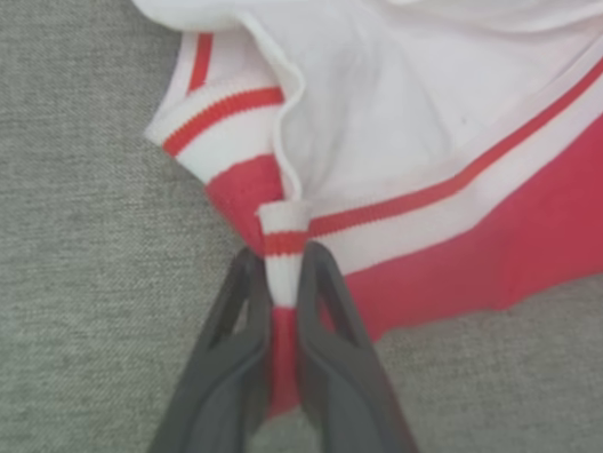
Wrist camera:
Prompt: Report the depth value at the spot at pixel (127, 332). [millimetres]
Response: 132 mm

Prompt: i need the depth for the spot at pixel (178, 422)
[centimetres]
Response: 6.6 cm

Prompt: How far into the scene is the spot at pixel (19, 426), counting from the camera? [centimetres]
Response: 12.4 cm

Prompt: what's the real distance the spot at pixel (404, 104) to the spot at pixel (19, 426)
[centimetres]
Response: 11.5 cm

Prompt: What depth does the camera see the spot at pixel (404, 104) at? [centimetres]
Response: 13.3 cm

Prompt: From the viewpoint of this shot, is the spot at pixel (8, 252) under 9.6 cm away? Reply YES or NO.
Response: NO

